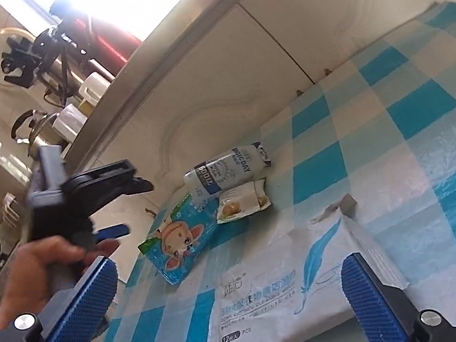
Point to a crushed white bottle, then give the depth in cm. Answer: (225, 172), 31.1 cm
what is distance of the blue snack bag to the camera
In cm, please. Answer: The depth is 33.4 cm.
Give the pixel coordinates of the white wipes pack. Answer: (278, 292)
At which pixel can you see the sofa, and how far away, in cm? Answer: I can't tell, because I don't see any sofa.
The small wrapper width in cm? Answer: 4.8 cm, roughly.
